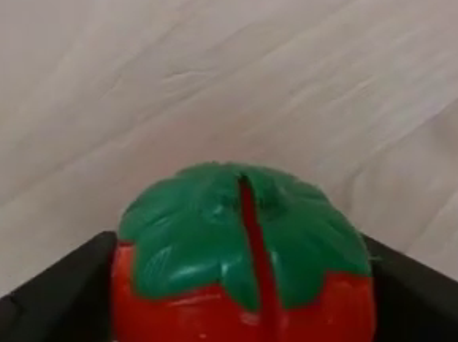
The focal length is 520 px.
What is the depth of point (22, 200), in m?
0.111
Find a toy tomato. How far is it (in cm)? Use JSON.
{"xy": [244, 284], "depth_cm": 7.3}
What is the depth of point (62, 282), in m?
0.078
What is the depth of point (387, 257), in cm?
8.9
